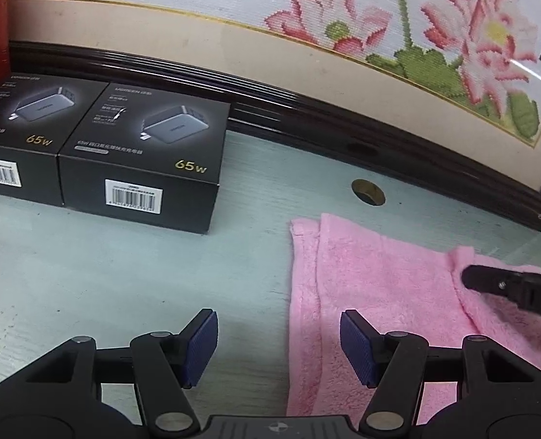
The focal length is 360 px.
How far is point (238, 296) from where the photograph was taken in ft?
0.706

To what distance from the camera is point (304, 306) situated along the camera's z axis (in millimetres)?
218

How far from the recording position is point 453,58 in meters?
0.288

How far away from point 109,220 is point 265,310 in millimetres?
118

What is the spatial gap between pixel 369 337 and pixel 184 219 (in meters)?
0.150

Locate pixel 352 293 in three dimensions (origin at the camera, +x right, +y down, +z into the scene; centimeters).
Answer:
(5.4, 4.9, 23.1)

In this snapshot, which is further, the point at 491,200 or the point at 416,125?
the point at 491,200

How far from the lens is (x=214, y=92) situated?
30.1cm

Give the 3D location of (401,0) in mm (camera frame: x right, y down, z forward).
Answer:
(113, -194, 263)

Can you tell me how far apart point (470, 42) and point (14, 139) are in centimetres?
38.2

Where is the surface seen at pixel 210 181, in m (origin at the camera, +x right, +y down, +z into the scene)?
(-0.034, -0.022, 0.207)

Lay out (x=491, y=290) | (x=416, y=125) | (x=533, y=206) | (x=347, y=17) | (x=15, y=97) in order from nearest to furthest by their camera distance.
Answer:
(x=15, y=97) → (x=491, y=290) → (x=347, y=17) → (x=416, y=125) → (x=533, y=206)

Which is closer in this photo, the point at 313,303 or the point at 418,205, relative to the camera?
the point at 313,303

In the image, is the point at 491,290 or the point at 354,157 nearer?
the point at 491,290

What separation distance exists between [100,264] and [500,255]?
0.370m

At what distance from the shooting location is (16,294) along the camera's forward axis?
0.553 ft

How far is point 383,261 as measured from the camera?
0.262m

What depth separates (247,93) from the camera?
11.96 inches

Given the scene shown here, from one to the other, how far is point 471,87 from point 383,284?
0.221 meters

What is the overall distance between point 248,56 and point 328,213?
0.500 feet

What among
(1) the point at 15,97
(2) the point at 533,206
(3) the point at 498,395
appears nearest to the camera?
(3) the point at 498,395

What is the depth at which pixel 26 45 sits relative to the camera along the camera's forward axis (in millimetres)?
266

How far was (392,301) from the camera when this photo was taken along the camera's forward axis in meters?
0.235
